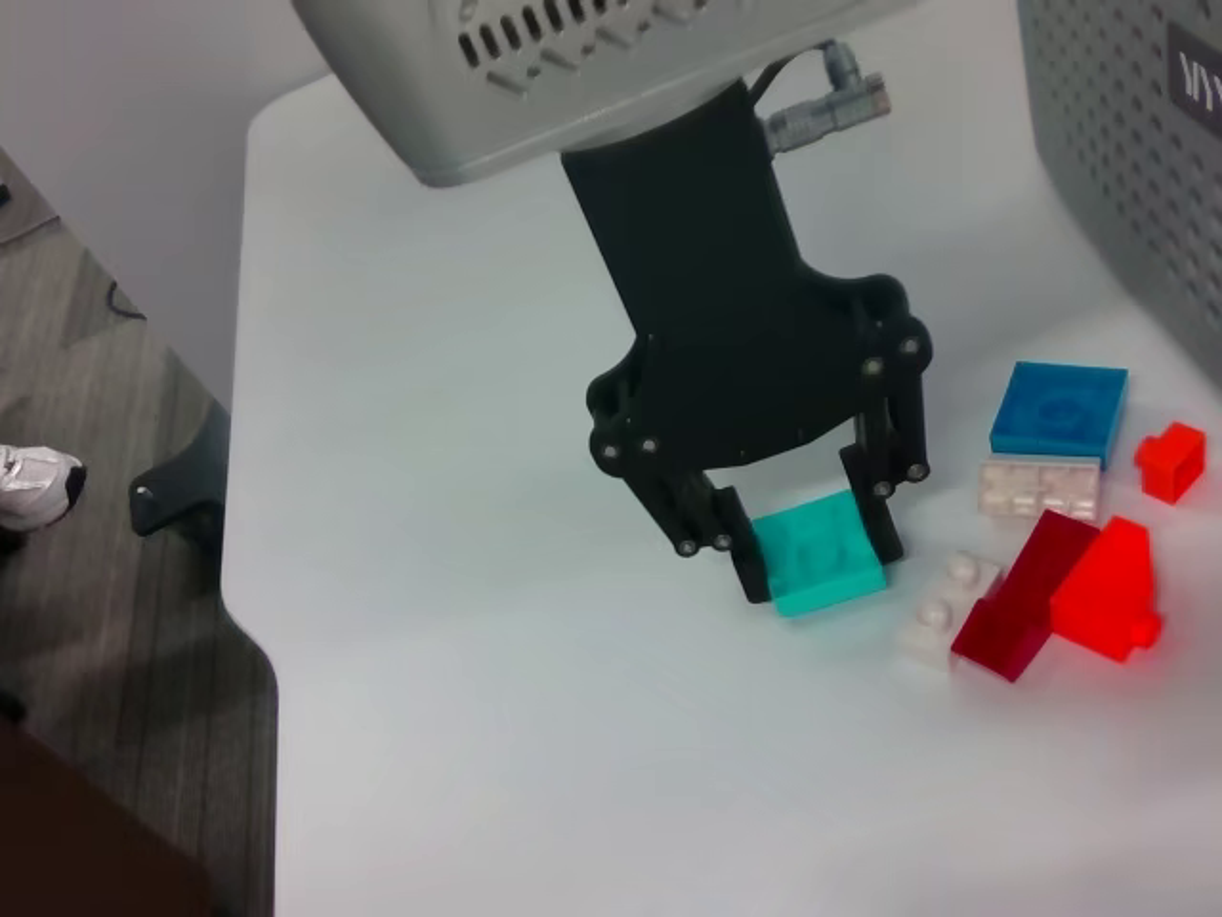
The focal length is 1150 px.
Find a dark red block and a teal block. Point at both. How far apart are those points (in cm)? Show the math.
Dark red block: pixel (1022, 597), depth ~ 30.3 cm
Teal block: pixel (825, 553), depth ~ 33.3 cm
Gap in the image plane ~ 4.7 cm
Depth gap = 33.3 - 30.3 = 3.0 cm
Total distance = sqrt(gap in the image plane**2 + depth gap**2) = sqrt(4.7**2 + 3.0**2) = 5.6 cm
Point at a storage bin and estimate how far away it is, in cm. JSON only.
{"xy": [1127, 155], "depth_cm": 32.3}
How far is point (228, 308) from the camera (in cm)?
74.8
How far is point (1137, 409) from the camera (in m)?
0.34
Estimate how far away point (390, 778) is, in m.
0.34
